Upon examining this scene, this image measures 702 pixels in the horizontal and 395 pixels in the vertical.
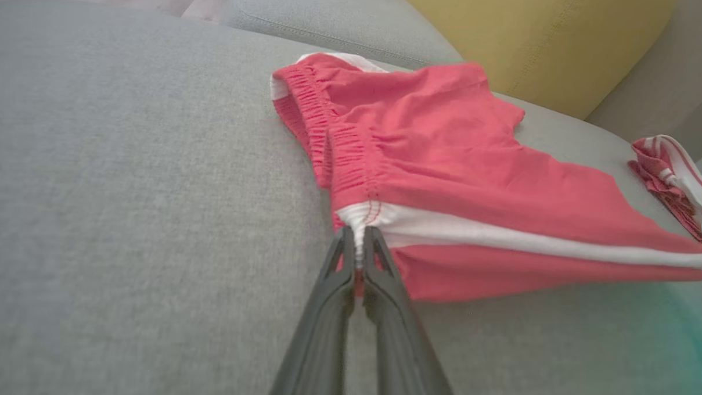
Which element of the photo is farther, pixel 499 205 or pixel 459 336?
pixel 459 336

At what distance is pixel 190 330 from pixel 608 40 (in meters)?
0.849

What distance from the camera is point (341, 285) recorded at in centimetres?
7.5

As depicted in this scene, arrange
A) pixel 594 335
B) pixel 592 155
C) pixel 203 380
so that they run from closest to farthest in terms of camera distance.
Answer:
pixel 203 380
pixel 594 335
pixel 592 155

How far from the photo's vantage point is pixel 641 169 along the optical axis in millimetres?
367

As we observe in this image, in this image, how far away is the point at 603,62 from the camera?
0.605 meters

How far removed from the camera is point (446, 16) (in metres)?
0.866

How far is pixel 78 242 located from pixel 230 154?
0.088 m

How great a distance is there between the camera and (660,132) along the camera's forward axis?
599mm

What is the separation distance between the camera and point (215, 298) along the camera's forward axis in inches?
4.96

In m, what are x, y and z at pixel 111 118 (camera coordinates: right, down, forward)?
(-0.148, -0.049, 0.176)

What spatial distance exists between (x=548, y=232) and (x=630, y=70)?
849 millimetres

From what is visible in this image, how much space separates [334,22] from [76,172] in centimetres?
54.2

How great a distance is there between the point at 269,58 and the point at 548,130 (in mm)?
361

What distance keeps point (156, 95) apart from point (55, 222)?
11.2cm

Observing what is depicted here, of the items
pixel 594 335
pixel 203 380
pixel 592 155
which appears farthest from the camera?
pixel 592 155

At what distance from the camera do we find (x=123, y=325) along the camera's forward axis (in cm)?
11.0

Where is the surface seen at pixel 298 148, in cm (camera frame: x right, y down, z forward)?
(-3.6, -3.4, 20.2)

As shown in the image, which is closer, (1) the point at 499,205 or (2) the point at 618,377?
(1) the point at 499,205

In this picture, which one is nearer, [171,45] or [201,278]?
[201,278]

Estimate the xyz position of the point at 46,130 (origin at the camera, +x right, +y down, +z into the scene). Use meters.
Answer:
(-0.174, -0.039, 0.158)

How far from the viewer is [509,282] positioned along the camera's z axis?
139mm

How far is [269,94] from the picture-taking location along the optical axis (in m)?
0.240
